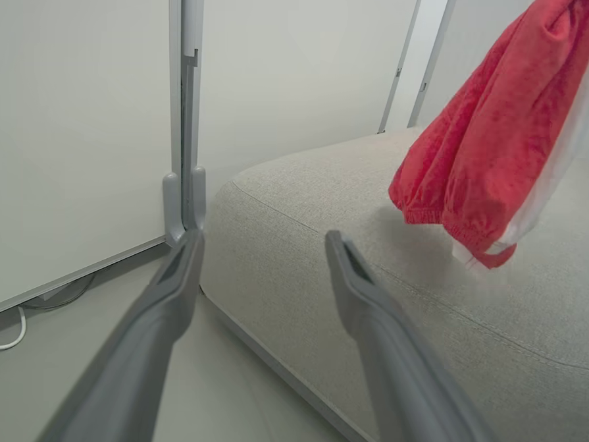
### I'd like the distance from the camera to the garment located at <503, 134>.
about 22.3 centimeters

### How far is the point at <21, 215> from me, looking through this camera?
about 50.2 centimeters

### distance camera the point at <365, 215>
about 42.2 centimeters

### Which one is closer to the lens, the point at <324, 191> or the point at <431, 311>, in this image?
the point at <431, 311>

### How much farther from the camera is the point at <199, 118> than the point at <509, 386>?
about 42.3 centimeters

